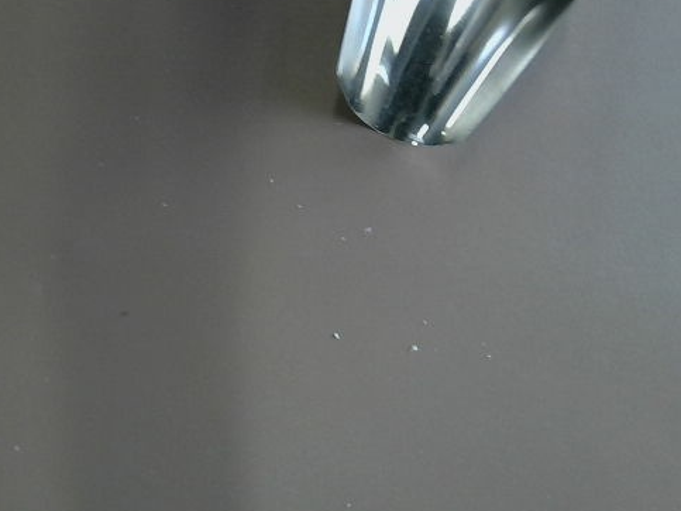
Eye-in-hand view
Question: distance camera pixel <58, 236>
Tell me briefly.
Answer: About 12.7 in.

Question: How far off is pixel <26, 484> from whoever took this picture? Tell me briefly.
Answer: Depth: 13.2 in.

Question: Compute the depth of pixel <387, 113> in camera coordinates. Tell me briefly.
Answer: The camera is 12.1 in from pixel <387, 113>.

